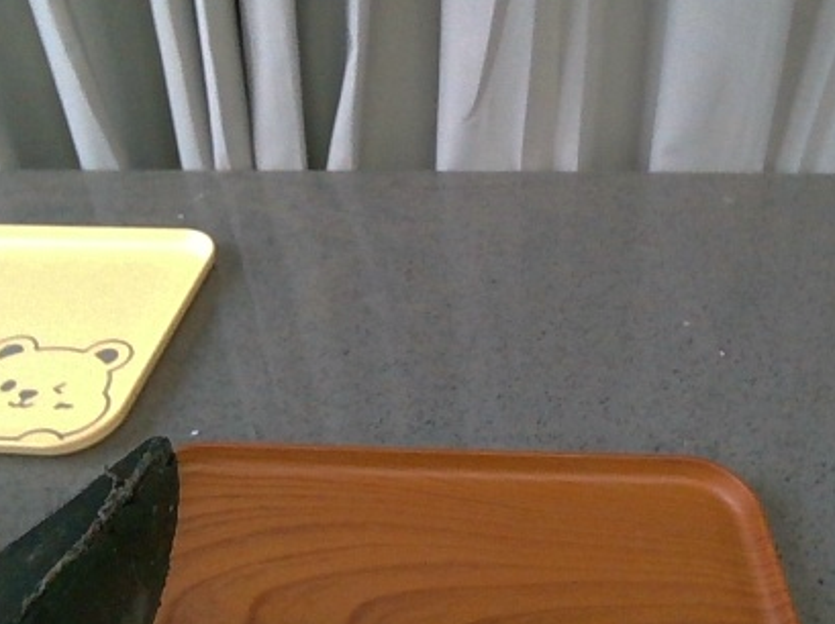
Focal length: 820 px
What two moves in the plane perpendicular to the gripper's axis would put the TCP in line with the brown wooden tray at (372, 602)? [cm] It's 4.1 cm left and 22.7 cm down.
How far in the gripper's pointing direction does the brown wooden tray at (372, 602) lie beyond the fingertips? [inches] Roughly 6.2 in ahead of the tips.
